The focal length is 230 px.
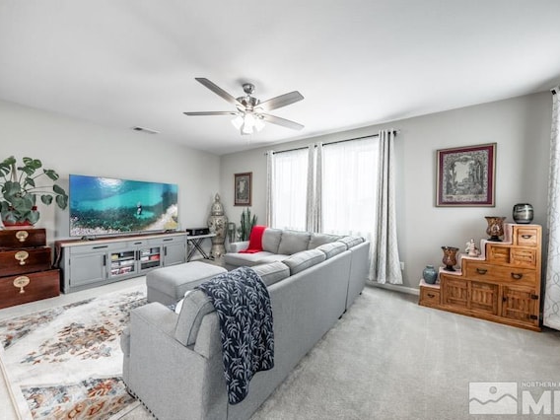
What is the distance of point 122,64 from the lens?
89.5 inches

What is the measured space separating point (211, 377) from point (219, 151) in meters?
5.19

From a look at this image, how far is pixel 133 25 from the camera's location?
69.7 inches

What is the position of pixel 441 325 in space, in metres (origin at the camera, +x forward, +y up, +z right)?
(2.42, -1.24, 1.74)

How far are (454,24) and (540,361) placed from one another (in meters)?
2.74

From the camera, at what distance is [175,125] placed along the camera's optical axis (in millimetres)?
3955

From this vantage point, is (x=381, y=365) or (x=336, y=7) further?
(x=381, y=365)

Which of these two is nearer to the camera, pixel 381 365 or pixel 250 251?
pixel 381 365

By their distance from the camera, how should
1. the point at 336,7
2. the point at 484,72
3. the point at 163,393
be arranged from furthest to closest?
1. the point at 484,72
2. the point at 336,7
3. the point at 163,393

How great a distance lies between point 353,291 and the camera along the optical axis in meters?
2.90

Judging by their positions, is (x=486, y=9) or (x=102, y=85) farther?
(x=102, y=85)

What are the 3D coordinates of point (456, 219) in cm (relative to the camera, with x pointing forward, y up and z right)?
(300, -13, 238)

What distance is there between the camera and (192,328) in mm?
1108

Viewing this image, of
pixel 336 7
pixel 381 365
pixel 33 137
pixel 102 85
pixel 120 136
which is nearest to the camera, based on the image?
pixel 336 7

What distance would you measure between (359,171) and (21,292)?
4.80 meters

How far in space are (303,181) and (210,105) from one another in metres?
2.11

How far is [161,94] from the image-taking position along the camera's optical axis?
2.86m

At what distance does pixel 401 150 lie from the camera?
11.3 ft

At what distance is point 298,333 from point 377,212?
2446mm

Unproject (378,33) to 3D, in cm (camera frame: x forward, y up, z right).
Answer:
(173, 134, 75)

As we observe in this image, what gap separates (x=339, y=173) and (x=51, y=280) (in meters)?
4.39

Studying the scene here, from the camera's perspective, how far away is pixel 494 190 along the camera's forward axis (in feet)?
9.02

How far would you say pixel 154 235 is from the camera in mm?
4354
